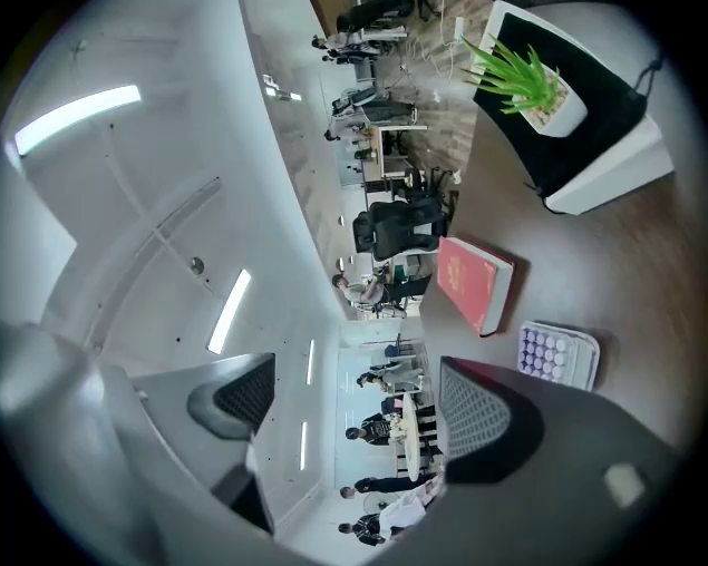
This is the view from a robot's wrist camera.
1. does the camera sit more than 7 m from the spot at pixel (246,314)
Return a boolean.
false
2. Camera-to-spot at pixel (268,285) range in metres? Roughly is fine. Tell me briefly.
Somewhere near 4.1 m.
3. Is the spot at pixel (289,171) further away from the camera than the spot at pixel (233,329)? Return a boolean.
false
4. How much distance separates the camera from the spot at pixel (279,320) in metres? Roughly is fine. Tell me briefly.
That's 4.4 m.
